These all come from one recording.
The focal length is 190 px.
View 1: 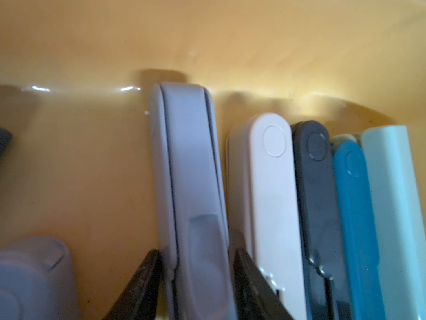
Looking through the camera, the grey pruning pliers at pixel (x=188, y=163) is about 7.5cm away.
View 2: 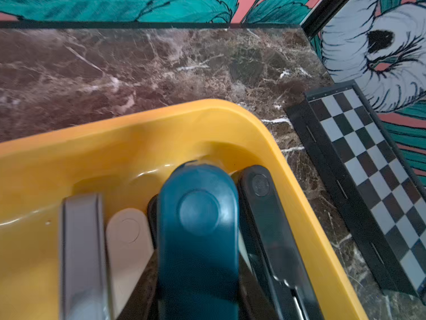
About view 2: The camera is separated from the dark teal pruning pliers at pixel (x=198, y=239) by 7.2cm.
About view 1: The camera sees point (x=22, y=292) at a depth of 5.6cm.
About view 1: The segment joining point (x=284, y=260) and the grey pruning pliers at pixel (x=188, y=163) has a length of 6.8cm.
